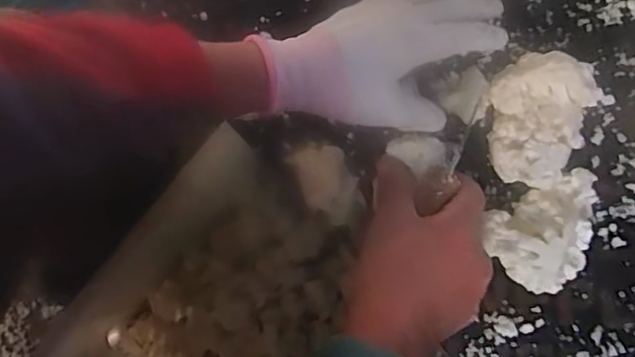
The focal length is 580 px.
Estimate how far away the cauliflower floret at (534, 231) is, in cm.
40.2
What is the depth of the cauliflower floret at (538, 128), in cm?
40.3
